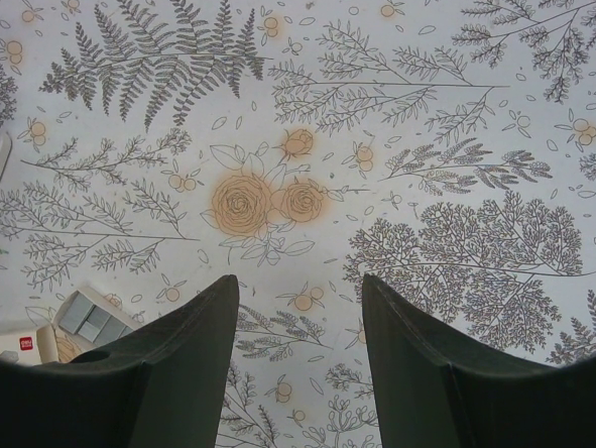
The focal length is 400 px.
depth of the surface at (97, 88): 27.6 centimetres
depth of the surface at (40, 147): 27.8 centimetres
depth of the surface at (505, 187): 25.7 centimetres
depth of the surface at (484, 122): 25.9 centimetres
depth of the surface at (432, 189): 26.0 centimetres
depth of the surface at (520, 330): 25.4 centimetres
the surface at (279, 145) z-depth: 26.7 centimetres
